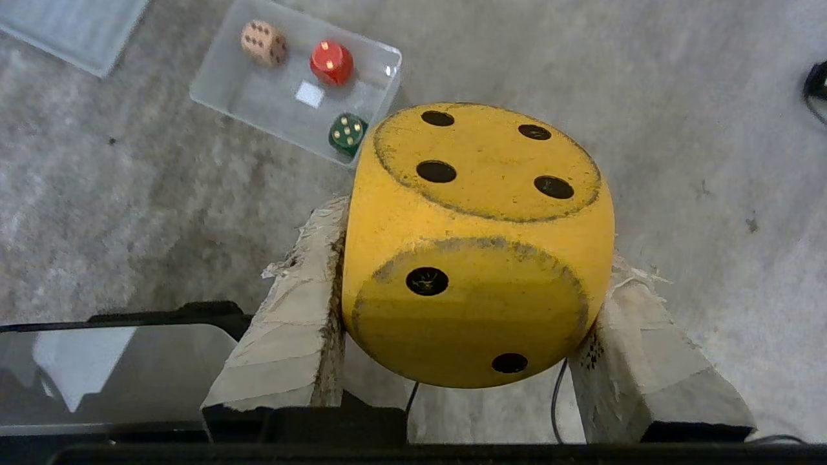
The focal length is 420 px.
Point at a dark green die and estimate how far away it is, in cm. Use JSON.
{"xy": [349, 128], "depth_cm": 60.1}
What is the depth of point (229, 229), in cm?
66.0
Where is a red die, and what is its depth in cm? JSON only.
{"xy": [331, 59], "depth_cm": 61.2}
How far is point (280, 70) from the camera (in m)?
0.67
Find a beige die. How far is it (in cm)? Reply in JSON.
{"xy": [262, 37], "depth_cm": 62.6}
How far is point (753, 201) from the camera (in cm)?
61.0
